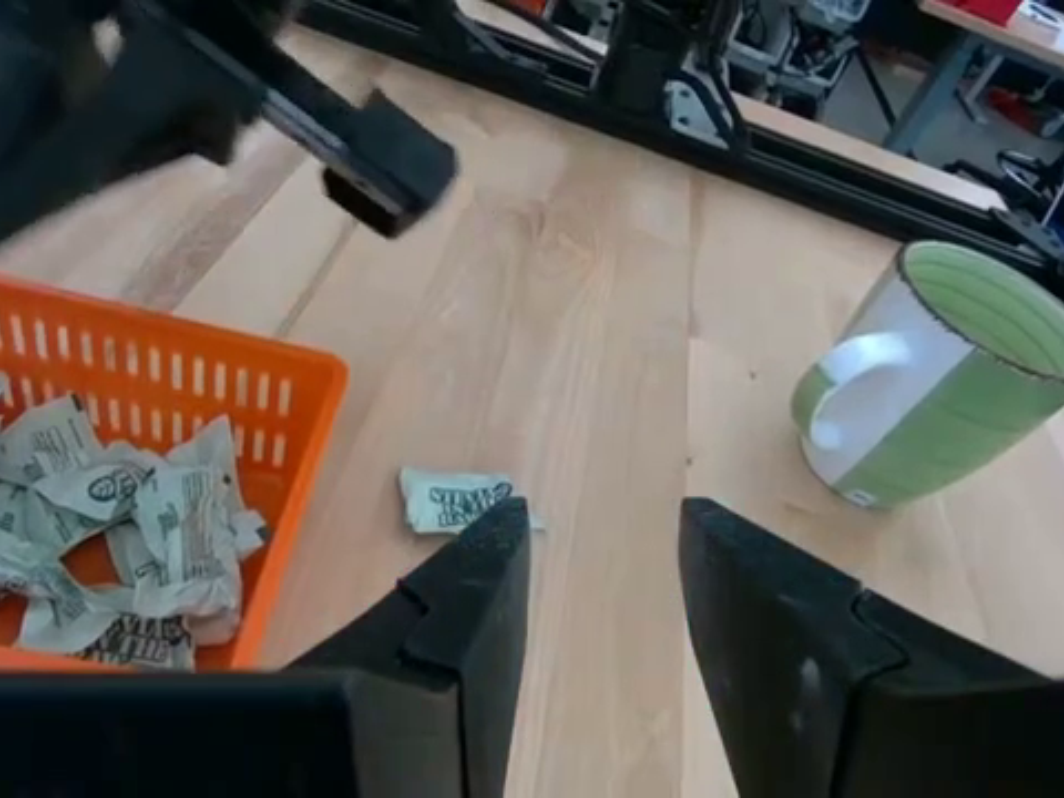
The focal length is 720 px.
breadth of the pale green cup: 8 centimetres
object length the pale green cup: 12 centimetres
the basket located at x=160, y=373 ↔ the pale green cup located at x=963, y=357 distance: 28 centimetres
